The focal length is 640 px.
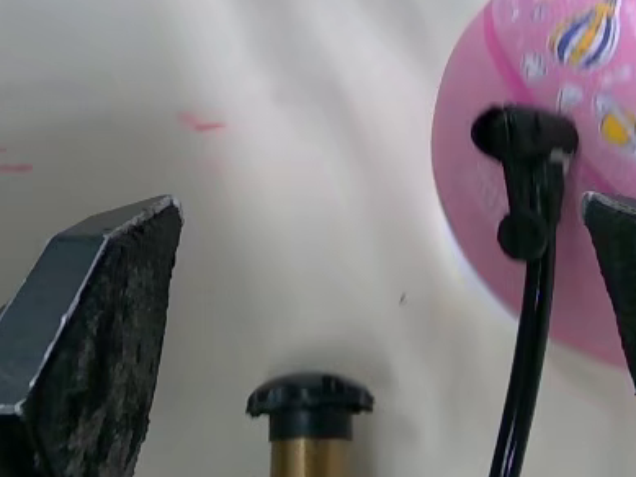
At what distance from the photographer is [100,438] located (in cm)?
7.0

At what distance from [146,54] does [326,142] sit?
0.334ft

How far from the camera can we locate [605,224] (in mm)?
97

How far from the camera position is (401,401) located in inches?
10.38

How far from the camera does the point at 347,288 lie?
0.281 metres

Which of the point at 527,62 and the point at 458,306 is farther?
the point at 458,306

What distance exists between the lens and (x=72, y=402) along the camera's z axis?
0.210 feet

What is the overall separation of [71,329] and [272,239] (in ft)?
0.725

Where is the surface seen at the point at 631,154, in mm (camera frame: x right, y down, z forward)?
(85, -23, 168)

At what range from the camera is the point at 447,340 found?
27.8 centimetres

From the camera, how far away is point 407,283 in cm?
28.8

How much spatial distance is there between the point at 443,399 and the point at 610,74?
0.488 feet

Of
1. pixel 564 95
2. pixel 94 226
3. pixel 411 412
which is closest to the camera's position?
pixel 94 226

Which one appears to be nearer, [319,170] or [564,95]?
[564,95]

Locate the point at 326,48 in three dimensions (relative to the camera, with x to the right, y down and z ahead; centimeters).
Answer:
(0.4, -10.3, 33.6)

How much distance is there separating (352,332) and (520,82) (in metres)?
0.128

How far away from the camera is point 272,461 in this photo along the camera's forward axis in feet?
0.740

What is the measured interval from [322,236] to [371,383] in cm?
6.8

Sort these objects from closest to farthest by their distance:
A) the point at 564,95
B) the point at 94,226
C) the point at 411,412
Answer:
1. the point at 94,226
2. the point at 564,95
3. the point at 411,412

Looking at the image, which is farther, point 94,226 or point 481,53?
point 481,53

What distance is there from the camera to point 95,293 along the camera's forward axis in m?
0.068

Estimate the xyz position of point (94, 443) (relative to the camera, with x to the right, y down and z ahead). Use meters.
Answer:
(-0.024, 0.022, 0.069)

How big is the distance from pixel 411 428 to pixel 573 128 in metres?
0.140
